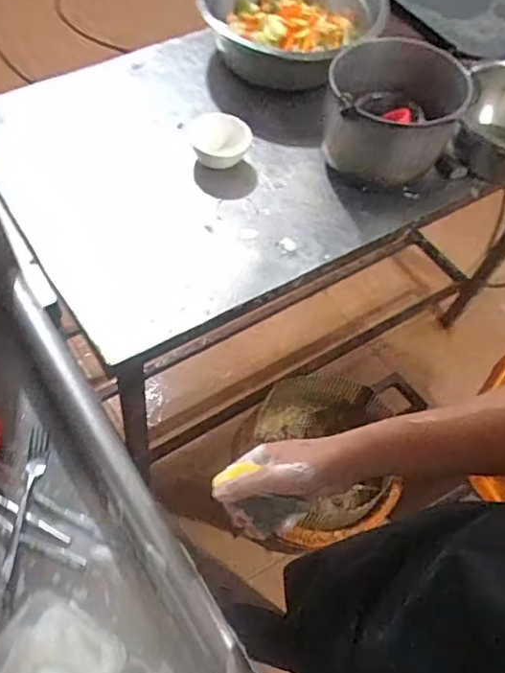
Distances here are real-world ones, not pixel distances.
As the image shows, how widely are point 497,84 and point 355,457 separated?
800 millimetres

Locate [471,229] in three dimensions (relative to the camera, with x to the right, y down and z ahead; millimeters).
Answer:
(596, -281, 1678)

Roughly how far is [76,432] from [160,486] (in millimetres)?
839

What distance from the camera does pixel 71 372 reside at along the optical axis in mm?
660

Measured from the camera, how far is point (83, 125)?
3.515 ft

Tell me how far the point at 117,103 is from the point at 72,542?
821 millimetres

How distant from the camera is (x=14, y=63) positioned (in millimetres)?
2252

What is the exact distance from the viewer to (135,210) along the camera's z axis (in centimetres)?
107.0

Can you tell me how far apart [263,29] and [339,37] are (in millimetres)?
142

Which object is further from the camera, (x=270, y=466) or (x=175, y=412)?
(x=175, y=412)

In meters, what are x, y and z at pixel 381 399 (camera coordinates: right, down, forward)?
(0.270, 0.142, 1.225)

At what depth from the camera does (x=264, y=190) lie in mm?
960

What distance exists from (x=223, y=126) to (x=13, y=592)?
30.66 inches

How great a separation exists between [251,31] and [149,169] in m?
0.317

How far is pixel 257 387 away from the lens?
4.973ft

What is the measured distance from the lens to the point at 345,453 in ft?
1.700

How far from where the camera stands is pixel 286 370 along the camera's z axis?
62.99 inches

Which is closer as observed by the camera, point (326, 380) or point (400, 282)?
point (326, 380)

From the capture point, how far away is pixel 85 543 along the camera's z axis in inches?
23.56

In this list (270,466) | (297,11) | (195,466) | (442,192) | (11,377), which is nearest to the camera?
(270,466)

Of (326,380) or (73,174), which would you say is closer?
(73,174)

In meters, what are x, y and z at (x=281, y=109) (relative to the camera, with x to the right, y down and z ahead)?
(0.047, -0.419, 1.135)

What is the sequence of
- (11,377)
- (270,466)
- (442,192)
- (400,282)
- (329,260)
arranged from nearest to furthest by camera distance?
(270,466) < (11,377) < (329,260) < (442,192) < (400,282)
